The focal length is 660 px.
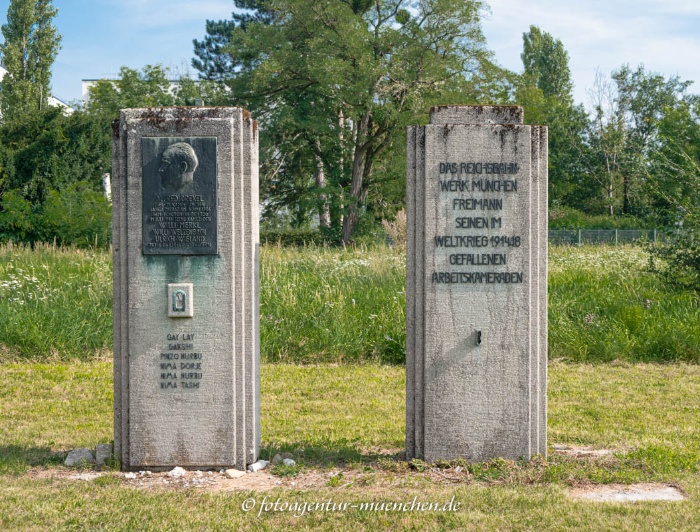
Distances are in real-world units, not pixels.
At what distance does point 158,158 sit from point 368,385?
389 centimetres

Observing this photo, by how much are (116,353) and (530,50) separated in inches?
1902

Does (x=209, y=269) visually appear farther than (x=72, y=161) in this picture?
No

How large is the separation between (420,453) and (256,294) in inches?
65.9

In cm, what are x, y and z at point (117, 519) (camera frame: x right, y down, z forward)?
(-136, 148, 387)

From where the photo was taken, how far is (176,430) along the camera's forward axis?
4.75 meters

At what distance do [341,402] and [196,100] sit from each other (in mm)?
3349

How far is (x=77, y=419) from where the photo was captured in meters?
6.32

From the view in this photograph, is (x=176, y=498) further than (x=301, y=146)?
No

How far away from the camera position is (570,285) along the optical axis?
10578 mm

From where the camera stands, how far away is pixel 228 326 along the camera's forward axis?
186 inches

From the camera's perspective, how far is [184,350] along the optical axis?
4.73m

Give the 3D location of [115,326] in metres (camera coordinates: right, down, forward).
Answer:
(-1.69, 0.43, 4.76)

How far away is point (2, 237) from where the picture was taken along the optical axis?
18.7m

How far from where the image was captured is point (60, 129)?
2494 centimetres

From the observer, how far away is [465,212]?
4781mm

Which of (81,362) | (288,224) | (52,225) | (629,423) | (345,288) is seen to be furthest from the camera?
(288,224)

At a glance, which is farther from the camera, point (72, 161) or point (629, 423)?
point (72, 161)

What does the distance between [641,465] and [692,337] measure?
4496 mm

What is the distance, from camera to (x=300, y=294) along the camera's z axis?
385 inches

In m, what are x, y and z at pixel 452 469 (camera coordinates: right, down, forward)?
(0.73, 1.45, 4.73)

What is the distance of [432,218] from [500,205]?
1.65 ft

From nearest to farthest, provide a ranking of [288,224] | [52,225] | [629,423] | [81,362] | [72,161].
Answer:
[629,423]
[81,362]
[52,225]
[72,161]
[288,224]
